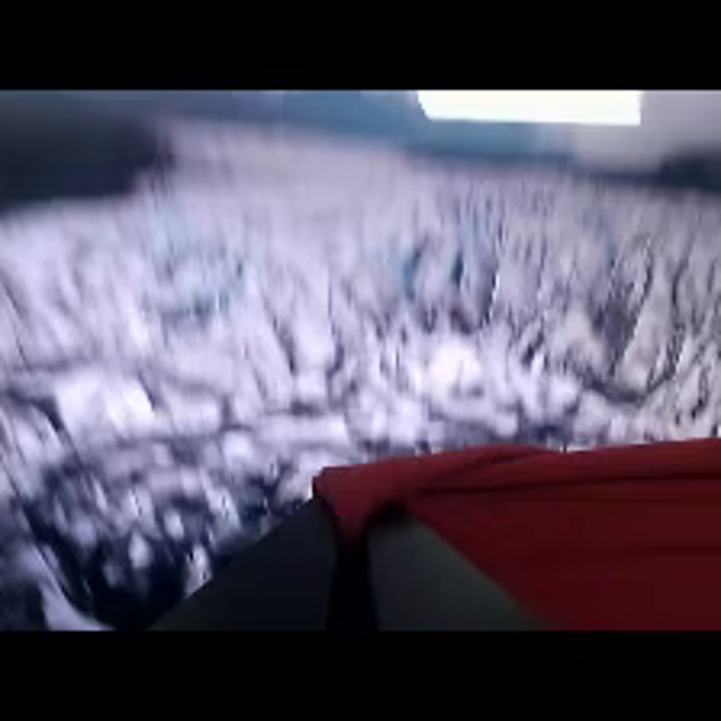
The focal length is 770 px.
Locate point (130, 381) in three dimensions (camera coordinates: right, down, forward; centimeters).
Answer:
(-16.7, 0.6, 62.3)

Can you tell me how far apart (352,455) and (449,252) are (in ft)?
0.824

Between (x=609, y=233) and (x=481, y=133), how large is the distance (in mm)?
172

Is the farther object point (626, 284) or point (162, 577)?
point (626, 284)

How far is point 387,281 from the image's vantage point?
29.50 inches

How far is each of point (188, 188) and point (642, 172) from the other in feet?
1.634

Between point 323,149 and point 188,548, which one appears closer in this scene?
point 188,548

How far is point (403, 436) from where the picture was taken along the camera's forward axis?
0.660 metres

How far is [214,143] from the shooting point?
0.735 m

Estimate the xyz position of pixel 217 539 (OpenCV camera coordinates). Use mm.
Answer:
(-89, 123, 576)

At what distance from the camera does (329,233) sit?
0.748m

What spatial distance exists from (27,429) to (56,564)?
4.23 inches

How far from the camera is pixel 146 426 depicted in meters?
0.607

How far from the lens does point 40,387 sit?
23.59 inches

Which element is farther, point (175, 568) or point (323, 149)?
point (323, 149)

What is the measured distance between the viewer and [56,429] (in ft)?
1.924

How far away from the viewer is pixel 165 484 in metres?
0.587

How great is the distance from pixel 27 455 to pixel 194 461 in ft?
0.401

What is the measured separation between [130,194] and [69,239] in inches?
2.90

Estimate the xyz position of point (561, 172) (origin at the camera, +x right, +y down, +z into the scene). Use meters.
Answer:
(0.244, -0.219, 0.839)

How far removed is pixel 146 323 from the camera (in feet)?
2.153
